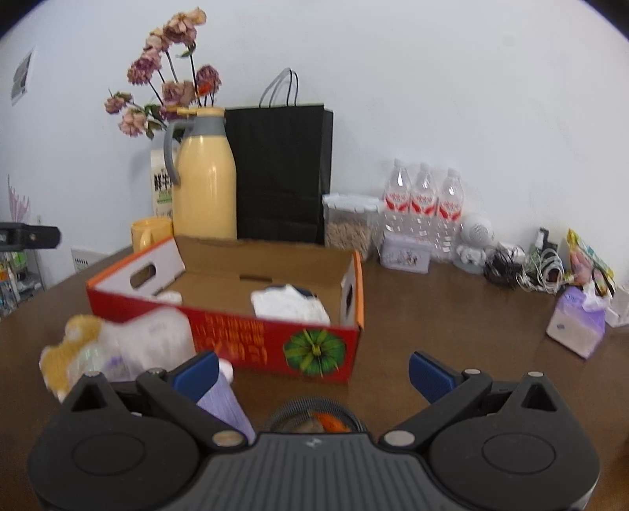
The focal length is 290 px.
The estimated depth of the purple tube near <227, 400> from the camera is 22.3 cm.
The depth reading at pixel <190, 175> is 49.3 cm.
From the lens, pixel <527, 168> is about 54.1 cm away.
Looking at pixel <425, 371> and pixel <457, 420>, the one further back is pixel <425, 371>.
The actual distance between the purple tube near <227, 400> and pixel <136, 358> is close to 8.3 cm.
